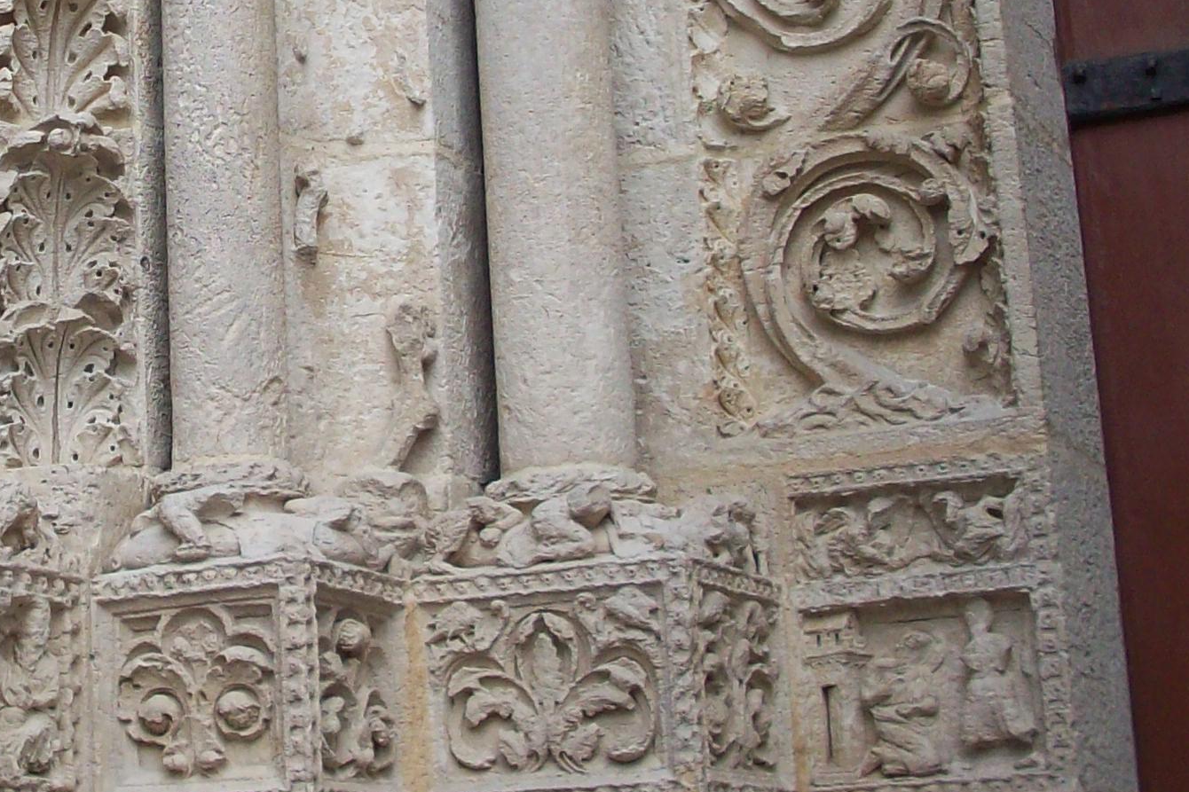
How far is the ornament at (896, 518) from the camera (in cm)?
358.3
